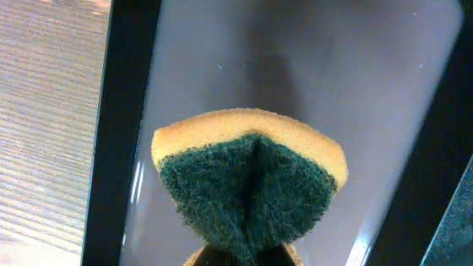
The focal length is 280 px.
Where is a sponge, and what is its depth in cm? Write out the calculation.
Location: (252, 168)
Edges: (206, 113), (302, 236)
Apparent span = sqrt((302 - 206)^2 + (236 - 113)^2) = 156 px
True span ≈ 4.6 cm
Depth = focal length * true span / apparent span = 280 * 4.6 / 156 = 8.3 cm
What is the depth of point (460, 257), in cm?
18.6
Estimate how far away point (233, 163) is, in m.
0.08
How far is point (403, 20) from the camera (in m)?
0.16
